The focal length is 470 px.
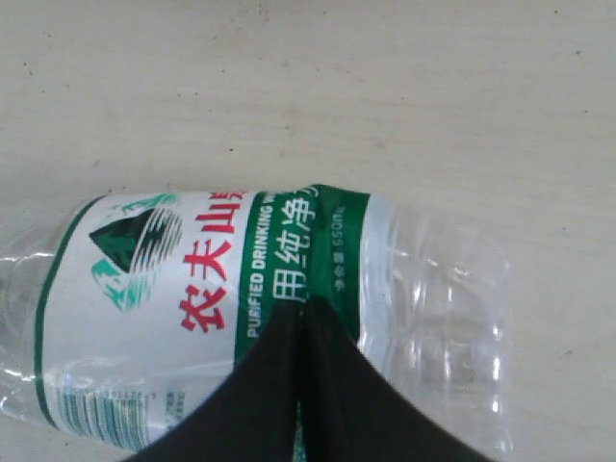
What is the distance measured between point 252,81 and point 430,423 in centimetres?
15.2

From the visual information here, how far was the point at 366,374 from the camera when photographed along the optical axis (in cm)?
8.4

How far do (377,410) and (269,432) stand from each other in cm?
1.7

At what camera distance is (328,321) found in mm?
104

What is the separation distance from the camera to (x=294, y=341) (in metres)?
0.10

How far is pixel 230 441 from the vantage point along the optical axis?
0.205ft

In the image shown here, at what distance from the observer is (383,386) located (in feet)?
0.27

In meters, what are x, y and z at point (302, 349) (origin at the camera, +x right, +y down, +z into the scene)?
(-0.001, 0.030, 0.102)

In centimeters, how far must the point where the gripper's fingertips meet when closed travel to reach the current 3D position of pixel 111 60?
15.7

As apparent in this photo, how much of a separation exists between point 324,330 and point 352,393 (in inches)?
0.91

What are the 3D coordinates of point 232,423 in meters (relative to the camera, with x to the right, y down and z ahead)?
(-0.010, 0.030, 0.068)

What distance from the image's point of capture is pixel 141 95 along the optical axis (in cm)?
20.3

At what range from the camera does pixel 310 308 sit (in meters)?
0.11

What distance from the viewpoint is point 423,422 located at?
0.07 meters

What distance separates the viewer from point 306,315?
10.9 centimetres

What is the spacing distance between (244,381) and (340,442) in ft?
0.07

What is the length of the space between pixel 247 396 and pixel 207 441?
0.01 meters

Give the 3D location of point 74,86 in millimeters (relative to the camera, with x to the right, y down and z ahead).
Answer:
(-103, -55, 212)
